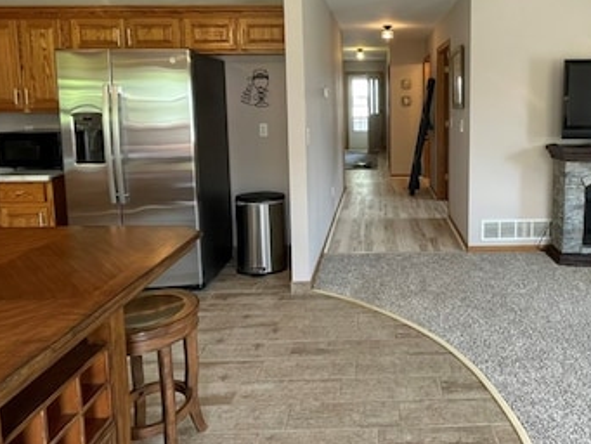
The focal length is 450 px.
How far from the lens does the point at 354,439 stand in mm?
2086

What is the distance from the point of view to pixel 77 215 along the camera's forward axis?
3868 mm

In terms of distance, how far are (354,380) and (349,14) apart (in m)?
4.27

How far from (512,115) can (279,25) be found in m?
2.21

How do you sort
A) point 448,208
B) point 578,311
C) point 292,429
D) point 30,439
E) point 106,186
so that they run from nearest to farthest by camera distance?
point 30,439 < point 292,429 < point 578,311 < point 106,186 < point 448,208

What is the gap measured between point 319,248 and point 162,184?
1.40 meters

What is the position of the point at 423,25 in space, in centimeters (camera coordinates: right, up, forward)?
(178, 275, 582)

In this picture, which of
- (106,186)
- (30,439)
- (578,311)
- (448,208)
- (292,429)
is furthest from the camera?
(448,208)

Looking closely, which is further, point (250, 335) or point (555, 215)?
point (555, 215)

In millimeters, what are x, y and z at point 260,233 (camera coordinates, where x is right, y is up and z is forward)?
(-239, -63, 3902)

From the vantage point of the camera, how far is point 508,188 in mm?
3968

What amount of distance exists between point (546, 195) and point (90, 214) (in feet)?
12.6

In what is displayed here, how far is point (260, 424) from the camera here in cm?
227

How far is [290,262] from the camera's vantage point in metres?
3.97

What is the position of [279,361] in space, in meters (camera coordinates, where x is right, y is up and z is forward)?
(-0.05, -0.74, 2.73)

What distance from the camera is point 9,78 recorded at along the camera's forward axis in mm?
4101

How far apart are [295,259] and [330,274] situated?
447 mm

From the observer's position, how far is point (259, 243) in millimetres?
3919

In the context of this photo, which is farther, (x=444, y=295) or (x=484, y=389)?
(x=444, y=295)

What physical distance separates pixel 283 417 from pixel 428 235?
298 centimetres

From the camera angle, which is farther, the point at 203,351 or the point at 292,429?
the point at 203,351

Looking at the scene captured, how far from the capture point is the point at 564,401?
2.11 metres

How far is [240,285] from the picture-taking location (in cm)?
386
